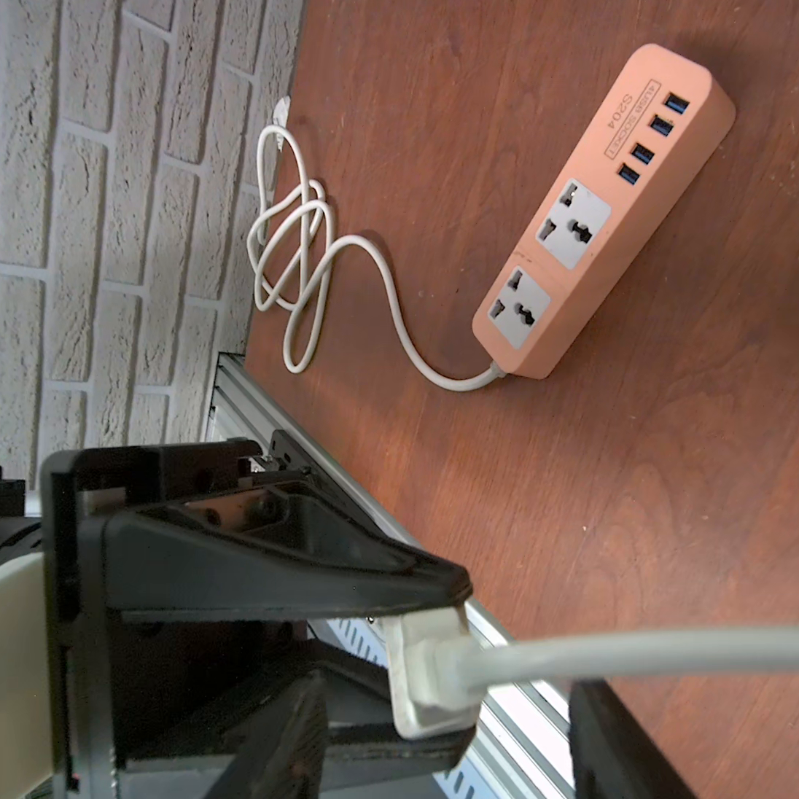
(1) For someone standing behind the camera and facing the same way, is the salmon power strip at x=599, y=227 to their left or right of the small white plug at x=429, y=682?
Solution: right
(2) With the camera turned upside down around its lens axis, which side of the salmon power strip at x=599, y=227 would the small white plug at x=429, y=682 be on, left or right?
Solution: right
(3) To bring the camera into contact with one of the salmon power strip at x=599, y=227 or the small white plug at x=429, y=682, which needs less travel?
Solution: the small white plug
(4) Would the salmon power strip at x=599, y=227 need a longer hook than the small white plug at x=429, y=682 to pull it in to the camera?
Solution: yes
